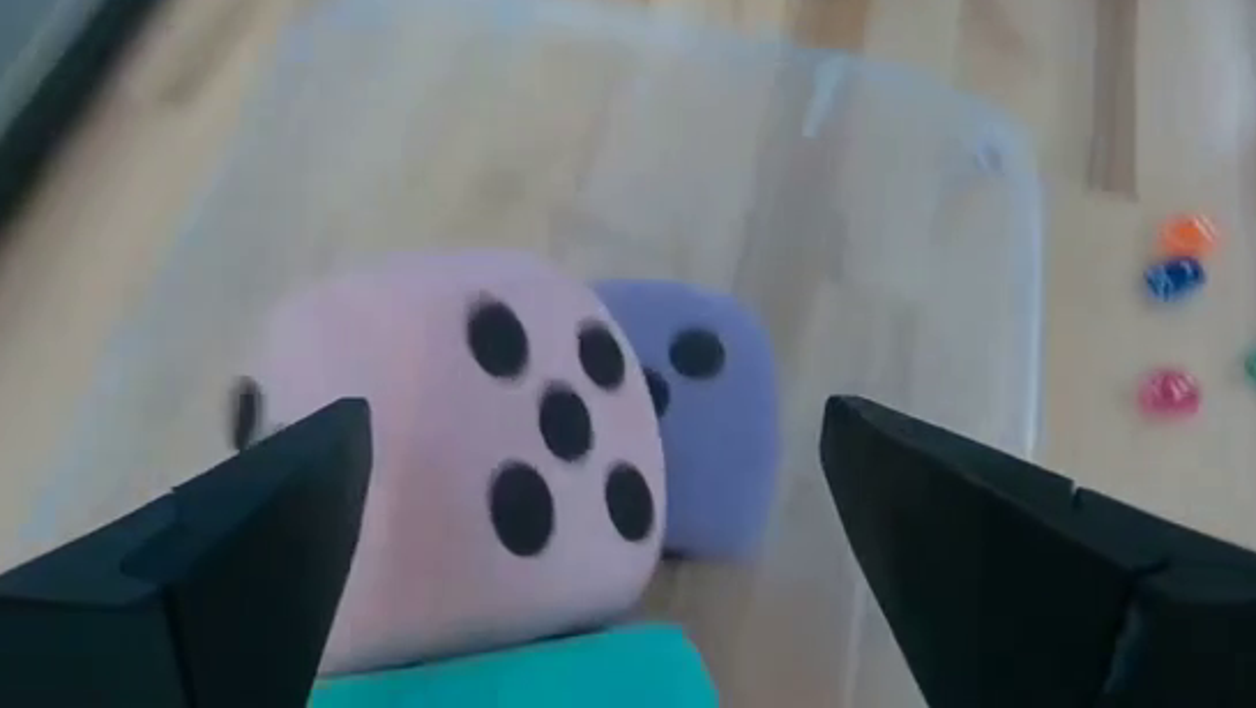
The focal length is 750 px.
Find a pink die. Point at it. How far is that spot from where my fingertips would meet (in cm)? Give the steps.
Where the fingertips would meet: at (608, 430), depth ~ 11.0 cm
Pink die: at (512, 526), depth ~ 13.5 cm
Forward = object depth - fingertip depth = 13.5 - 11.0 = 2.5 cm
Right of the fingertips ~ -1.5 cm
Down from the fingertips ~ 2.2 cm
Distance = sqrt(forward**2 + right**2 + down**2) = sqrt(2.5**2 + (-1.5)**2 + 2.2**2) = 3.7 cm
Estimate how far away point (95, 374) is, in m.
0.310
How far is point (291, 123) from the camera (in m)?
0.360
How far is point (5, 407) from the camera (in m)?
0.304
